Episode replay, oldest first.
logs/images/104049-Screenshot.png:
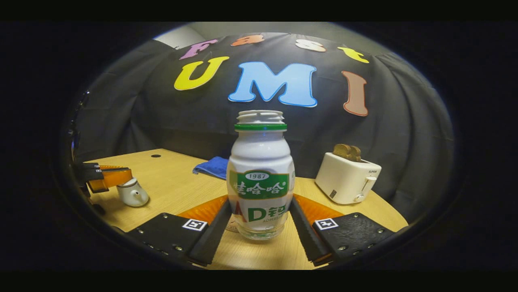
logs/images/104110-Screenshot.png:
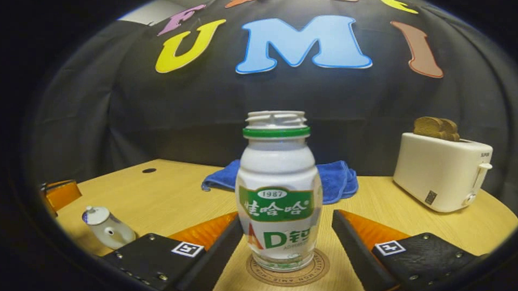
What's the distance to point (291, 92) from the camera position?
42.5 centimetres
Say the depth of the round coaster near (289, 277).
12.4 centimetres
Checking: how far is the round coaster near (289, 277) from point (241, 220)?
8.9 centimetres
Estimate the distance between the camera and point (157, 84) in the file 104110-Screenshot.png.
56.6 centimetres
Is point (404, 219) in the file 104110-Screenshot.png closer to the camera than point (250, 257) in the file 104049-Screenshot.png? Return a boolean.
False
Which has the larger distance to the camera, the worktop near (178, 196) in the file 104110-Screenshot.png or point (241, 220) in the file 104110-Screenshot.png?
The worktop near (178, 196) in the file 104110-Screenshot.png
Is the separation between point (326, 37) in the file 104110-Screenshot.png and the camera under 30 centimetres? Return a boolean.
False
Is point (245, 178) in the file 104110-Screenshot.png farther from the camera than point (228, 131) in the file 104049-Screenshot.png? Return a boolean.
False
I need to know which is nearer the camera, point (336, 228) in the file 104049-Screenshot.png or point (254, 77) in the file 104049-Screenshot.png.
Point (336, 228) in the file 104049-Screenshot.png
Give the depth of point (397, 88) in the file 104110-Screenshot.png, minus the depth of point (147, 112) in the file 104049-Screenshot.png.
-31.1 centimetres
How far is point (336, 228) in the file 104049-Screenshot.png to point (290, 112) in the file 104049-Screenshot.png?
48.7 centimetres
